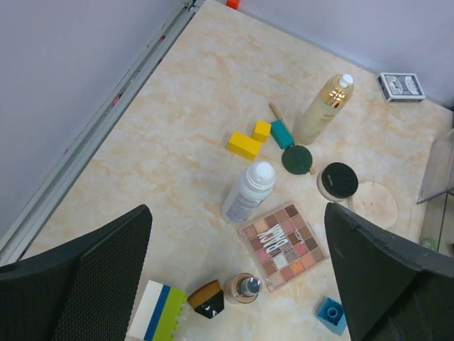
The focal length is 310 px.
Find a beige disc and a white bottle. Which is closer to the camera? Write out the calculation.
Beige disc: at (373, 204), depth ~ 51.6 cm
White bottle: at (252, 188), depth ~ 34.6 cm
Depths: 34.6 < 51.6
Closer to the camera: white bottle
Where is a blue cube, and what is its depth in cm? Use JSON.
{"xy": [331, 314], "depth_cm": 43.1}
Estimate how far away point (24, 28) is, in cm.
32.2
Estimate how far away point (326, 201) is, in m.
0.52
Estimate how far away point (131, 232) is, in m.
0.12
